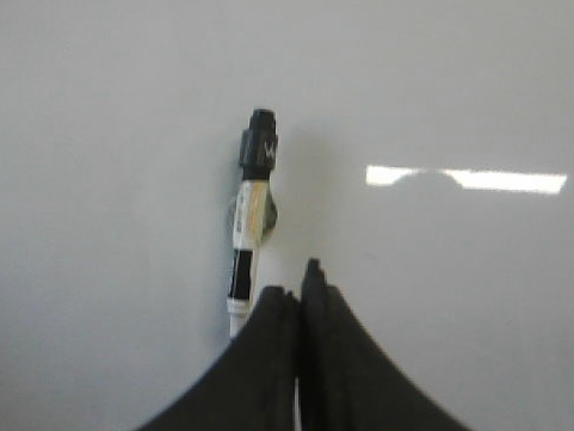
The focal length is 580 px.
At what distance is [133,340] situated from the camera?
1.189 ft

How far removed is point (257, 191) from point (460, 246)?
4.97 inches

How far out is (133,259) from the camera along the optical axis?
0.36 metres

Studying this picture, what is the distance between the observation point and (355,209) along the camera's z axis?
357 millimetres

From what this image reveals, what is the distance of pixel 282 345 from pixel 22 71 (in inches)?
13.40

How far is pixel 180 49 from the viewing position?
0.37m

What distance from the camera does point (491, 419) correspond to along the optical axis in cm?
34.6

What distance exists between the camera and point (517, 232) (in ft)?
1.14

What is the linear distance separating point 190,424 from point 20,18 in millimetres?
374

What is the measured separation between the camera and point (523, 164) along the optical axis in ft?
1.15

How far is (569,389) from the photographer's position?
1.125 feet

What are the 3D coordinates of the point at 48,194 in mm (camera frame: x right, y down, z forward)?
(-147, -13, 367)

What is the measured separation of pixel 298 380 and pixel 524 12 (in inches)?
12.86

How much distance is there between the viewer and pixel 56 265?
366 mm

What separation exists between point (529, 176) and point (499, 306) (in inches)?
3.16

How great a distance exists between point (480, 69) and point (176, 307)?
0.24 meters

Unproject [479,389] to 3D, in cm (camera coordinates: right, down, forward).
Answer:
(11.3, 10.2, 34.7)

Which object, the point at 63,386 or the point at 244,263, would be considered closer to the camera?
the point at 244,263

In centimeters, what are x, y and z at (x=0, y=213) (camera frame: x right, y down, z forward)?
(-17.6, -0.2, 36.9)
